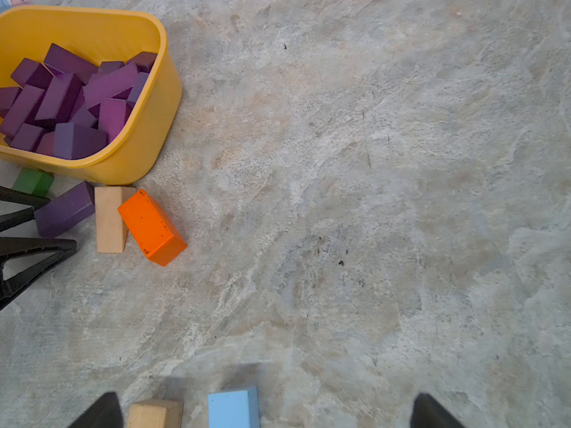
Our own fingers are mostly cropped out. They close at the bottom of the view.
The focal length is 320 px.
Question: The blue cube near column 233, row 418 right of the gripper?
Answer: no

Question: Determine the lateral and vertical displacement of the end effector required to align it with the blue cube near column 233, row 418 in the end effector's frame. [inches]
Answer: 1.2 left, 5.4 down

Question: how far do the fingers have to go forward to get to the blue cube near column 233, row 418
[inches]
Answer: 3.6

